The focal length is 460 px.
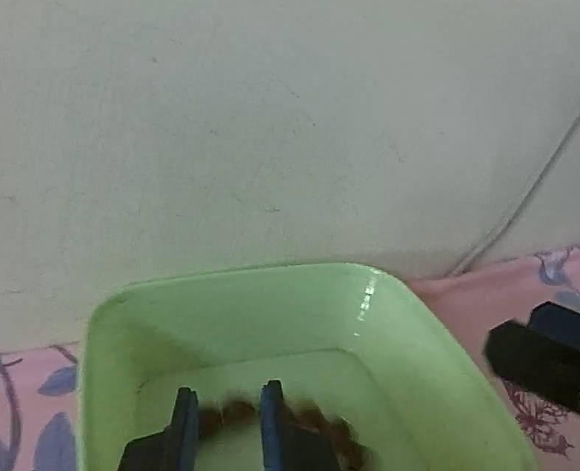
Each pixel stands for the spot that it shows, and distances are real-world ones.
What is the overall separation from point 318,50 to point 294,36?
14 mm

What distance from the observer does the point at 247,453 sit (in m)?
0.202

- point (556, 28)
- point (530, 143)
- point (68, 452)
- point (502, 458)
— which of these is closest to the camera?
point (502, 458)

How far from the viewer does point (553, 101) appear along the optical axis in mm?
275

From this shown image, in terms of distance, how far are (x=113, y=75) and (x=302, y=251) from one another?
0.144 m

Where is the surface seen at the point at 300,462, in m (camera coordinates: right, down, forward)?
(0.003, 0.046, 0.085)

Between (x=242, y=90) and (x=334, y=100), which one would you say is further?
(x=334, y=100)

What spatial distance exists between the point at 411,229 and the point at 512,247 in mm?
123

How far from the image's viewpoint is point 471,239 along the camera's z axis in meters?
0.319

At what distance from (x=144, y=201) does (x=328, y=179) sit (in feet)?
0.315

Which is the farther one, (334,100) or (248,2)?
(334,100)

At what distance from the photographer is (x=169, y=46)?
17.1 centimetres

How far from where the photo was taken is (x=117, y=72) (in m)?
0.169

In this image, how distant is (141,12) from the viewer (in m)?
0.159

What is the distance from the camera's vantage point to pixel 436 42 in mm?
219

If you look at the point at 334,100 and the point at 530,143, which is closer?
the point at 334,100

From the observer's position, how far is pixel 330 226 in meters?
0.260

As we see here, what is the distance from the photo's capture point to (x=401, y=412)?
23.2 cm

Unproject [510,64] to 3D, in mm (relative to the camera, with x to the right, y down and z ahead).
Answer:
(138, -107, 244)

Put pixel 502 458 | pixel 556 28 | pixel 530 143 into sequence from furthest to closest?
pixel 530 143 > pixel 556 28 > pixel 502 458

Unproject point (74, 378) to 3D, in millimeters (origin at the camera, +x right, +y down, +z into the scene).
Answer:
(-119, 79, 223)

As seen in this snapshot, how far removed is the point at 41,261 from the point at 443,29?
0.781 ft

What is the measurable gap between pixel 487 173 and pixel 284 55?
168mm
